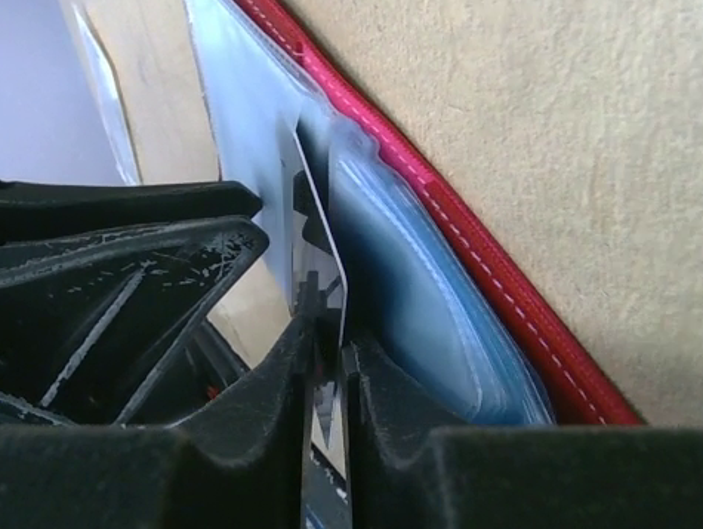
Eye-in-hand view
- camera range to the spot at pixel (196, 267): 0.168 meters
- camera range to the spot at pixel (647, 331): 0.076 meters
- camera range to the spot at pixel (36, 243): 0.153 meters
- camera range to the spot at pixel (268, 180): 0.169 meters
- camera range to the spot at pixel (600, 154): 0.072 meters
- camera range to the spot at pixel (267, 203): 0.179 meters
